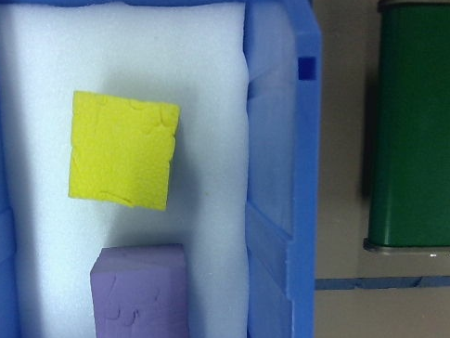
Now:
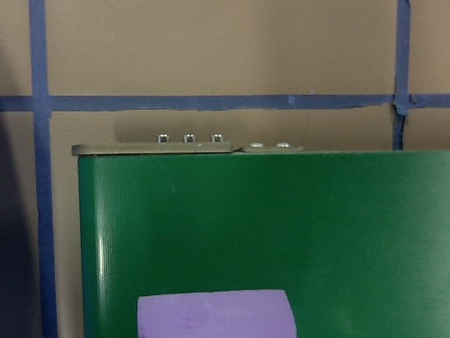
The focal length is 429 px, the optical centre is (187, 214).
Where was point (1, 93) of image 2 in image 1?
out of view
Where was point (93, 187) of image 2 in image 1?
[406, 32]
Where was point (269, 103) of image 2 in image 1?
out of view
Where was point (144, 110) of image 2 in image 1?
out of view
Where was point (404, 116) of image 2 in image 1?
out of view
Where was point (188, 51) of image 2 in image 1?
out of view
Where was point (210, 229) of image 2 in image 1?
out of view
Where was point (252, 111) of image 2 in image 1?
out of view
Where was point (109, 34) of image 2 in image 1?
out of view
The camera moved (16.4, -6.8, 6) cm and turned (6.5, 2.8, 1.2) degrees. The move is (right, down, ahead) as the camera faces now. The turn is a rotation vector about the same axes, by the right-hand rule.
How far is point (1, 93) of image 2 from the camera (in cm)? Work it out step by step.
Match in image 1: out of view, so can't triangulate
Depth ≈ 27.2 cm
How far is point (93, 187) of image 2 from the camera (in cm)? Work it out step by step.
Match in image 1: (406, 32)
Lens distortion: small
Without the rotation = (406, 32) rotated by (-6.5, -2.8, -1.2) degrees = (369, 86)
Parallax in x = 369 - 93 = 276 px
Pixels from centre = 369 - 187 = 182 px
Depth = (focal length × move right - pixels from centre × move ahead) / parallax = (429 × 16.4 - 182 × 6) / 276 = (7035.6 - 1092) / 276 = 5943.6 / 276 = 21.5 cm
